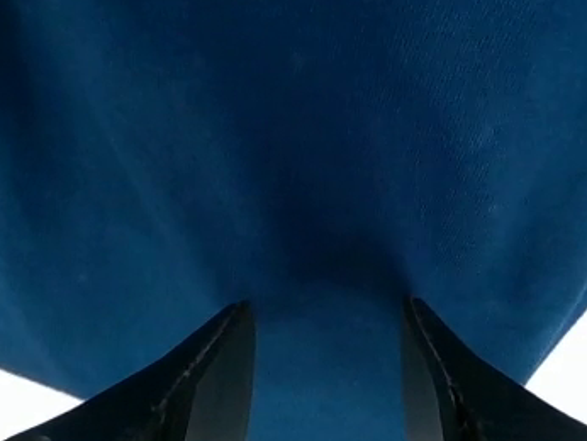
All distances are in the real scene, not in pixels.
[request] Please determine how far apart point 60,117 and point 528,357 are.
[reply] 5.1 inches
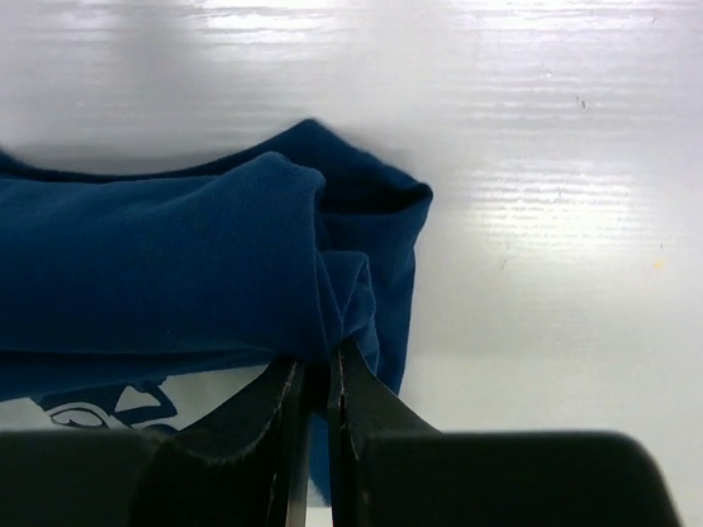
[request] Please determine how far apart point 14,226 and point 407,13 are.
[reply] 5.5 inches
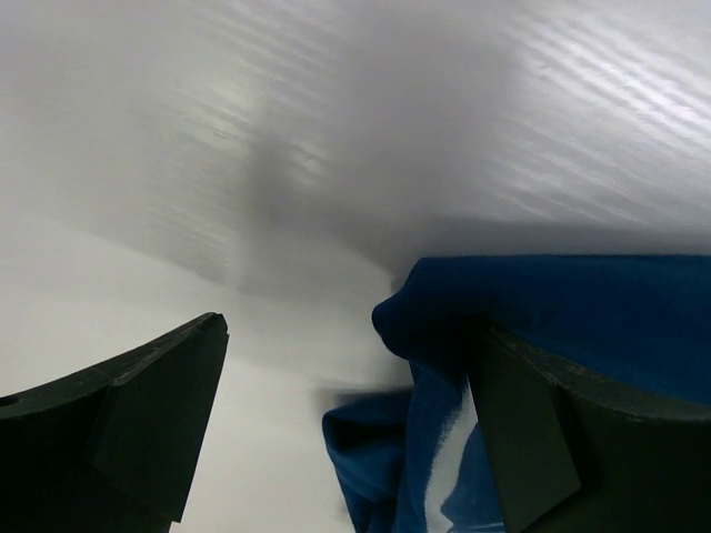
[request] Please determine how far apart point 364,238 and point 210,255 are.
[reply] 2.2 inches
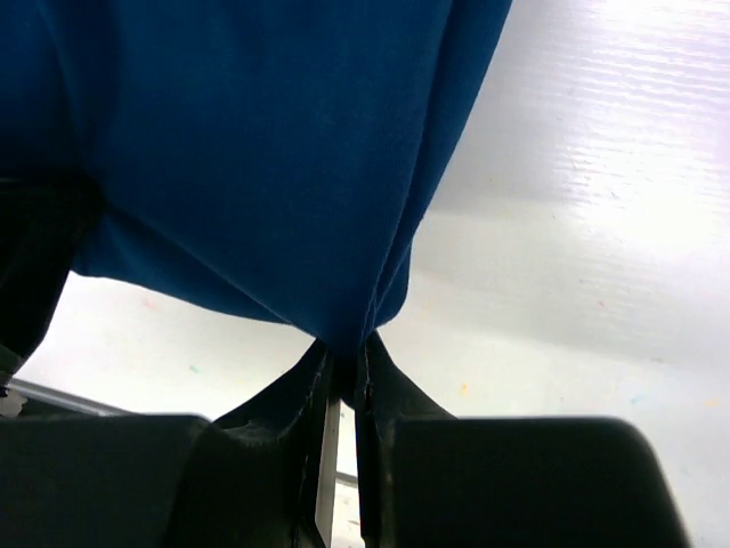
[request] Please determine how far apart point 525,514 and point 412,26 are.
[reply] 5.6 inches
